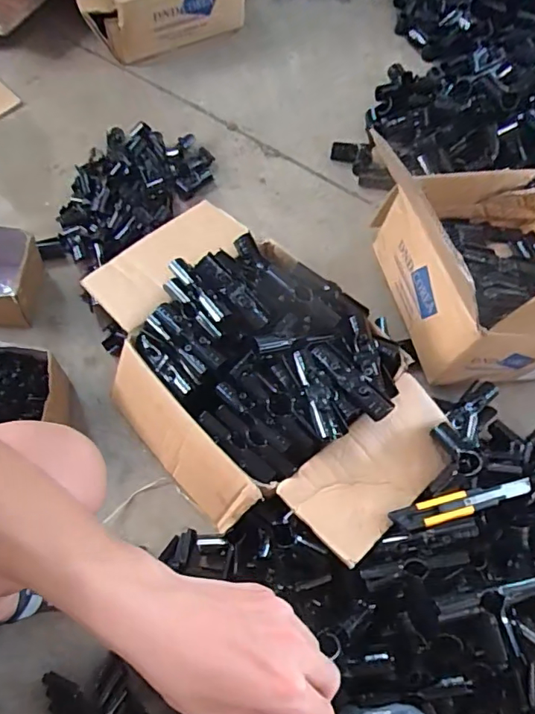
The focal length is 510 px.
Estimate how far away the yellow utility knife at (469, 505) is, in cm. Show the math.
Opposite edges: (394, 524), (533, 482)
Physical size across the line of sight: about 18.9 cm
Size in the image = sqrt((533 - 394)^2 + (524 - 482)^2) = 145 px
Depth = focal length * physical size / size in the image = 510 * 18.9 / 145 = 66.5 cm
